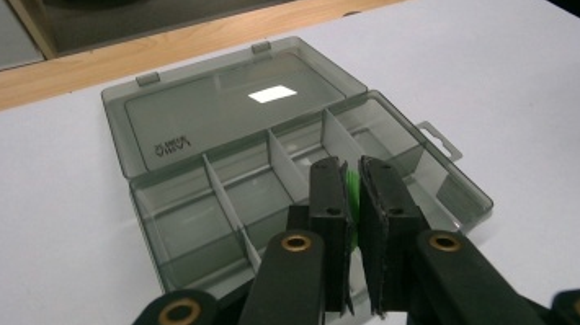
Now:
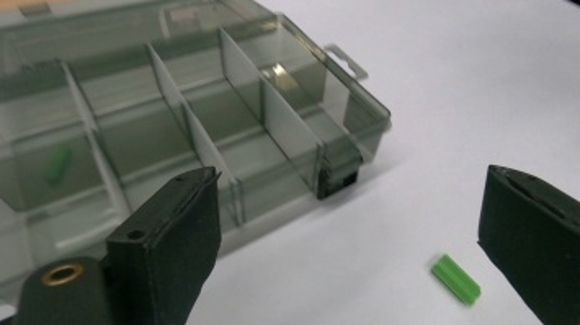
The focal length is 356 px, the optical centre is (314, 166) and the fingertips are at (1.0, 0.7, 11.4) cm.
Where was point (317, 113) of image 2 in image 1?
[410, 183]
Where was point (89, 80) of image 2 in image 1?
[217, 161]
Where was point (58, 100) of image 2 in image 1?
[191, 179]
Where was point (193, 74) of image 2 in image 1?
[296, 144]
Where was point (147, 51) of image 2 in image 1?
[267, 135]
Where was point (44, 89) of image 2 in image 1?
[183, 172]
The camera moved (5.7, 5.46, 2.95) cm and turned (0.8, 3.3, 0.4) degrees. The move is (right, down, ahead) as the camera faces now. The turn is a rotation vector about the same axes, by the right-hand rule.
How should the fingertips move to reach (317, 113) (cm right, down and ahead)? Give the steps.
In image 1: (410, 183)
Lens distortion: small
Corrected for the turn = (410, 183) rotated by (-0.8, -3.3, -0.4) degrees = (389, 187)
Disparity in y = 187 − 113 = 74 px
Pixels from centre = 187 − 166 = 21 px
Depth = (focal length × move down − pixels from centre × move ahead) ÷ disparity = (356 × 5.46 − 21 × 2.95) ÷ 74 = (1943.76 − 61.95) ÷ 74 = 1881.81 ÷ 74 = 25.4 cm
Right of the camera = (x − centre x) × depth ÷ focal length = (317 − 314) × 25.4 ÷ 356 = 0.2 cm
Down from the camera = (y − centre y) × depth ÷ focal length = (113 − 166) × 25.4 ÷ 356 = -3.8 cm
From the fingertips = (right, down, depth) − fingertips = (0.2, -3.8, 25.4) − (1.0, 0.7, 11.4) = (-0.8, -4.5, 14.0) cm
Would closing now pinch that exact spot? no
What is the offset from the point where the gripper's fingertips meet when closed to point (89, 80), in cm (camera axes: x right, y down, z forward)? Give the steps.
In image 1: (217, 161)
Lens distortion: small
Corrected for the turn = (217, 161) rotated by (-0.8, -3.3, -0.4) degrees = (195, 167)
Disparity in x = 195 − 89 = 106 px
Pixels from centre = 195 − 314 = -119 px
Depth = (focal length × move right − pixels from centre × move ahead) ÷ disparity = (356 × 5.7 − (-119) × 2.95) ÷ 106 = (2029.2 − (-351.05)) ÷ 106 = 2380.25 ÷ 106 = 22.5 cm
Right of the camera ≈ -14.4 cm
Down from the camera ≈ -5.5 cm
From the fingertips = (right, down, depth) − fingertips = (-14.4, -5.5, 22.5) − (1.0, 0.7, 11.4) = (-15.4, -6.2, 11.1) cm
Would closing now pinch that exact spot? no
